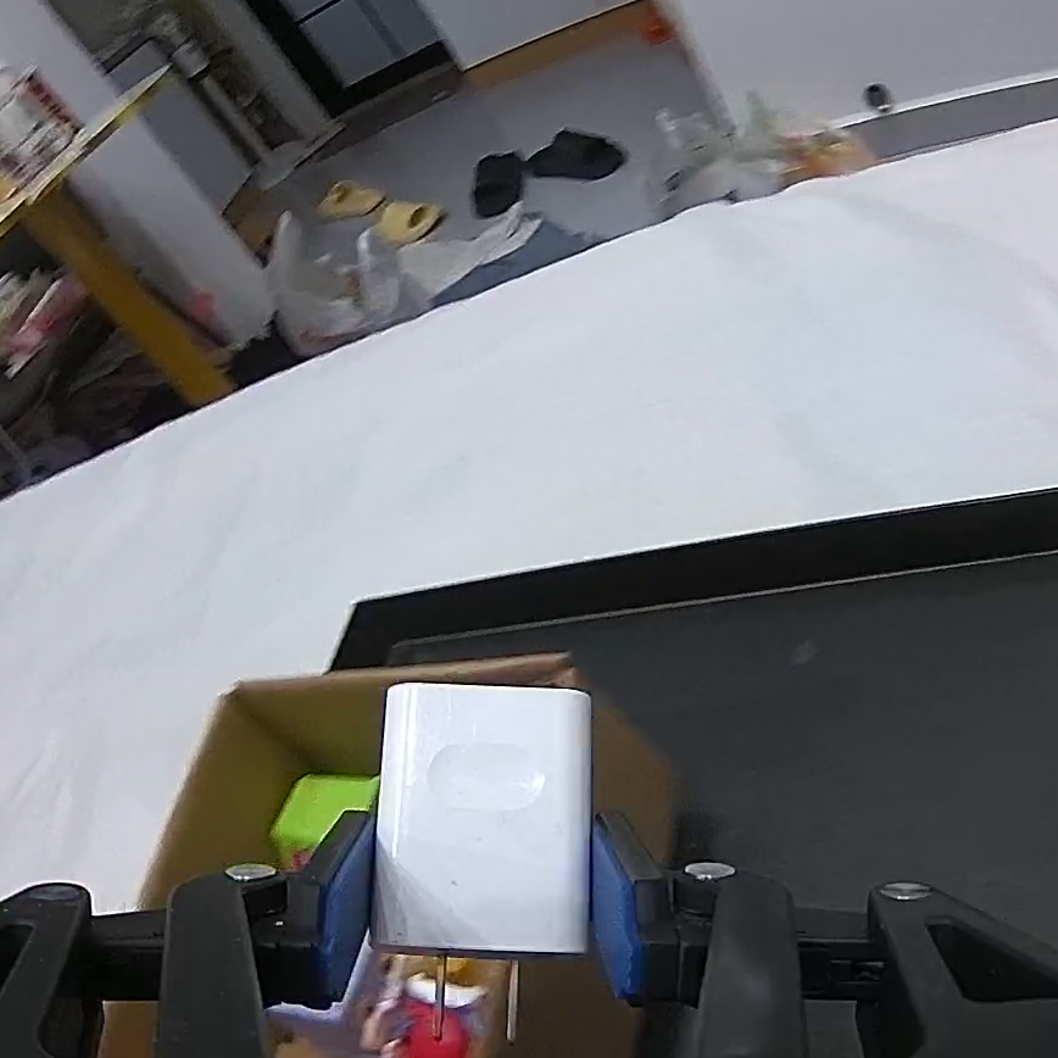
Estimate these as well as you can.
the white charger width (centimeters) = 3
which nearer the white charger or the black tray = white charger
